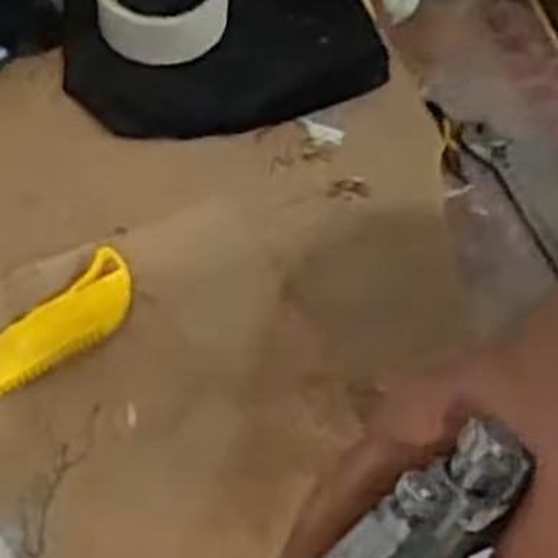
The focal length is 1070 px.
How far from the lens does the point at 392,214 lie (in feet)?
2.288

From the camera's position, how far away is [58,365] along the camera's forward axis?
0.605 m

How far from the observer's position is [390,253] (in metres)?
0.706

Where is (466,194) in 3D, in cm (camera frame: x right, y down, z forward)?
(26.1, -12.2, 155.3)

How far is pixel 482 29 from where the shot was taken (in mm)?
1665

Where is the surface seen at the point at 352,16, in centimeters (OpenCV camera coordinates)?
(5.2, -18.5, 75.4)

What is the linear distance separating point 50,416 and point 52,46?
0.907ft

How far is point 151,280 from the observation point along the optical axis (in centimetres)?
64.6

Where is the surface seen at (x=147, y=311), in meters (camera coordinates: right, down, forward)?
(-0.078, 0.019, 0.635)

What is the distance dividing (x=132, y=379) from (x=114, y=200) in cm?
12.5

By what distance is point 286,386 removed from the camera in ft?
2.048

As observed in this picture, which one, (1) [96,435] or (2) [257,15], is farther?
(2) [257,15]

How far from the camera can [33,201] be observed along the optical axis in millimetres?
669

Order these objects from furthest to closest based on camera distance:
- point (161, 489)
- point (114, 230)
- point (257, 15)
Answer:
point (257, 15)
point (114, 230)
point (161, 489)

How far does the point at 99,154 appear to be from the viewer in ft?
2.240

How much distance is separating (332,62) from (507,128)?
0.940m

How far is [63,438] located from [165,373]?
68mm

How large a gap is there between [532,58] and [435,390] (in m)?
1.481

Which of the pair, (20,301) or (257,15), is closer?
(20,301)

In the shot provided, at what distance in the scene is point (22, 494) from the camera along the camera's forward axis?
58.3 cm

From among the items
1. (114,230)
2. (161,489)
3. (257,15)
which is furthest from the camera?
(257,15)

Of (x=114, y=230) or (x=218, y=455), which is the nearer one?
(x=218, y=455)

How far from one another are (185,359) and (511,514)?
0.313 meters
